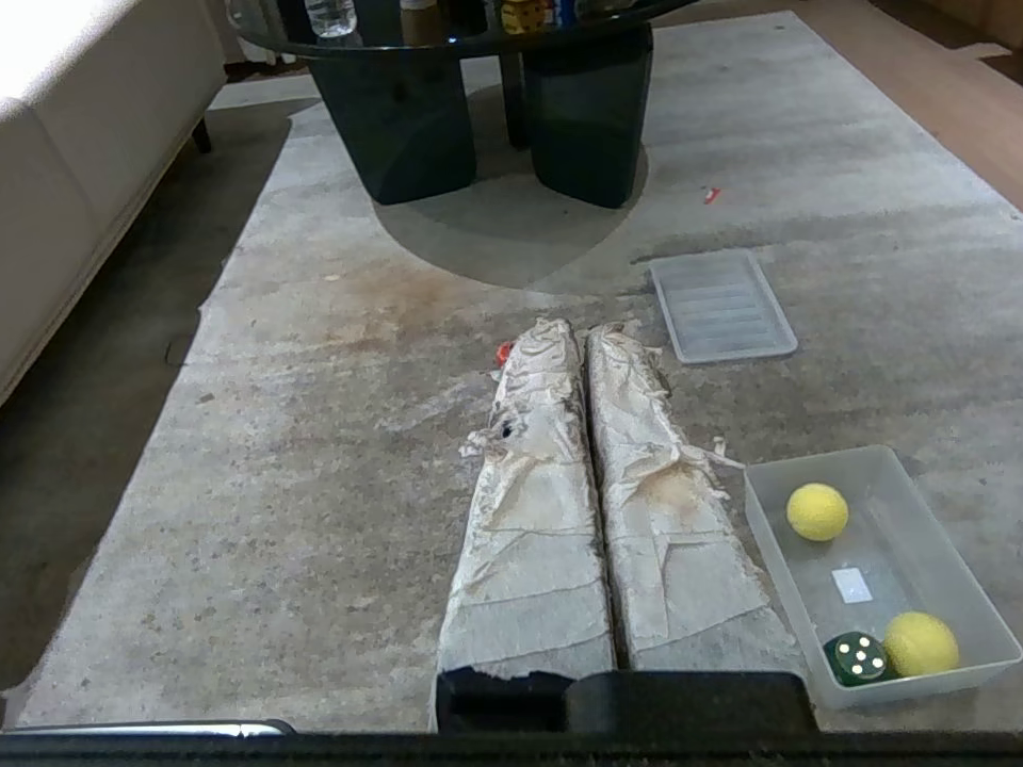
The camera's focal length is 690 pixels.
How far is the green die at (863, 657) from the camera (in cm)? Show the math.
True size ≈ 5.5 cm
Edges: (833, 670), (883, 649)
Size in the image = √((883 − 833)² + (670 − 649)²) = 54 px
Depth = focal length × true size ÷ size in the image = 690 × 5.5 ÷ 54 = 70.3 cm
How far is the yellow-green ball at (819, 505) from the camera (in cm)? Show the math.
True size ≈ 6.7 cm
Edges: (804, 537), (829, 487)
Size in the image = √((829 − 804)² + (537 − 487)²) = 56 px
Depth = focal length × true size ÷ size in the image = 690 × 6.7 ÷ 56 = 82.6 cm
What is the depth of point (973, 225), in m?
1.262
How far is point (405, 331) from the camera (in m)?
1.207
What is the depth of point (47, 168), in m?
1.081
